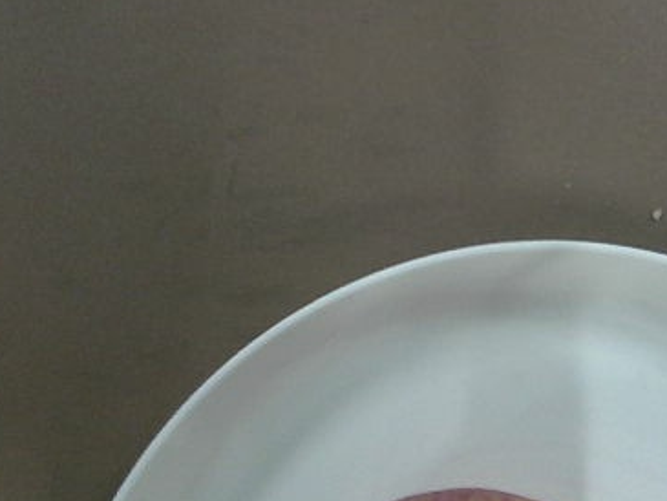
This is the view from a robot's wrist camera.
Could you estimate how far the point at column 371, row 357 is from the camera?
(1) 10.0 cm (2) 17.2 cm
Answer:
2
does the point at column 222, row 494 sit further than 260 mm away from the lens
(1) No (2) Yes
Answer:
1
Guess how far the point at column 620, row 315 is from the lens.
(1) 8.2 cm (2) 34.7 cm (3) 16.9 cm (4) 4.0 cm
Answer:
3
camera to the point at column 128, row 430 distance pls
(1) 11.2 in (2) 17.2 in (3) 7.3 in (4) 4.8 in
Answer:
3
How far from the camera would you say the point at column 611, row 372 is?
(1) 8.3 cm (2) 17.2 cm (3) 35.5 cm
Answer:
2
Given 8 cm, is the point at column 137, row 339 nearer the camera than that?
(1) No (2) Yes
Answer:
1
